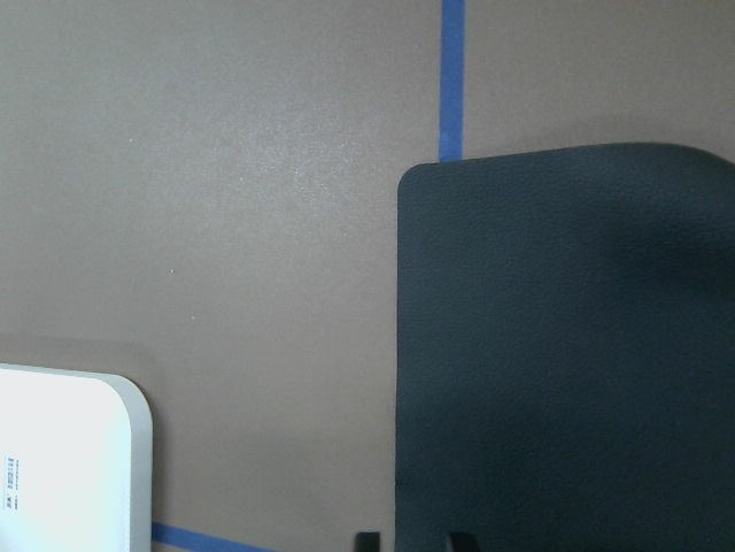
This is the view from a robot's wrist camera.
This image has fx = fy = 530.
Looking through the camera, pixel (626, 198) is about 0.18 m away.
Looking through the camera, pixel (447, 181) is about 0.21 m away.
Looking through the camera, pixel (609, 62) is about 0.19 m away.
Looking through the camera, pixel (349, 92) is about 0.23 m away.
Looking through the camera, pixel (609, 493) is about 0.19 m away.
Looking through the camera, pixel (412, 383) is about 0.22 m away.
